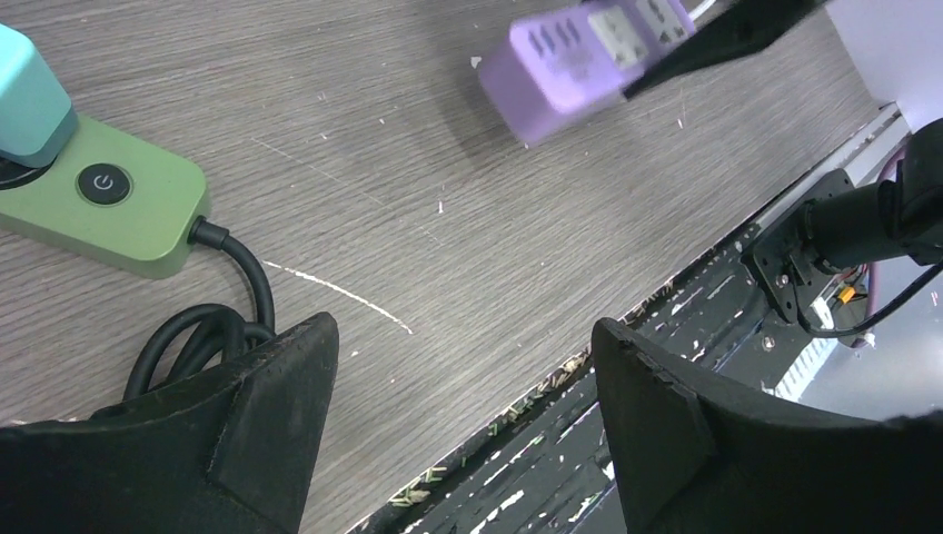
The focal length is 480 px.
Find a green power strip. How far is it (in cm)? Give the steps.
Pixel: (112, 205)
Endpoints: (85, 255), (128, 134)
Span in the image = sqrt((128 - 85)^2 + (255 - 134)^2) = 128 px
True span ≈ 4.9 cm
Distance from the camera = focal length * true span / span in the image = 480 * 4.9 / 128 = 18.4 cm
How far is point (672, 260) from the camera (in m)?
0.343
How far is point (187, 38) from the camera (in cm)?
23.0
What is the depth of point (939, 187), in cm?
31.3
